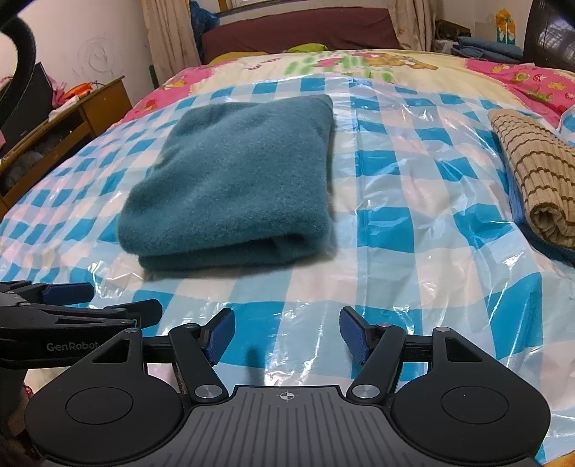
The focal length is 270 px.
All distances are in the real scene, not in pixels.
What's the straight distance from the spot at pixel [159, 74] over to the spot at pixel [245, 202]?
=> 242.3 cm.
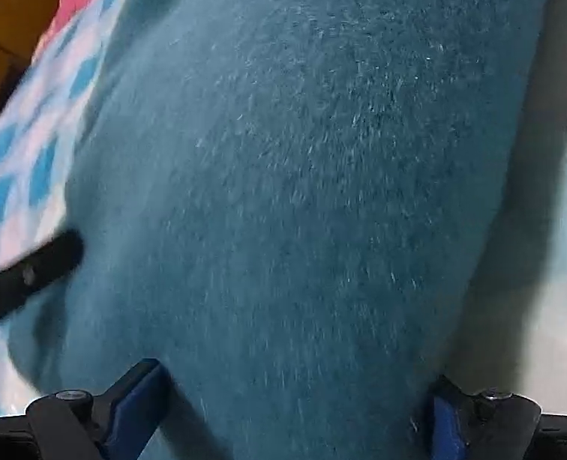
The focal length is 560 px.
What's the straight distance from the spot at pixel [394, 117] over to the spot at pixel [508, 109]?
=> 2.9 cm.
